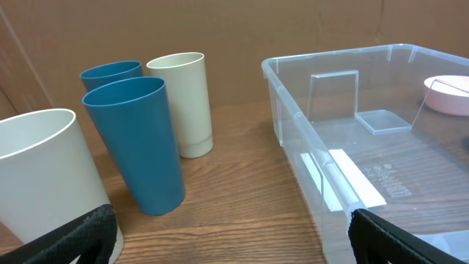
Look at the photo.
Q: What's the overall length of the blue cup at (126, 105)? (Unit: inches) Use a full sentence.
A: Judging from the image, the blue cup at (126, 105) is about 7.1 in long.
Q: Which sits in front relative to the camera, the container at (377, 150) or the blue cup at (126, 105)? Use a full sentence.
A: Of the blue cup at (126, 105) and the container at (377, 150), the one nearer the lens is the blue cup.
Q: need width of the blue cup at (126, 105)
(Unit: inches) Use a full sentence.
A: Side to side, the width of the blue cup at (126, 105) is about 2.9 in.
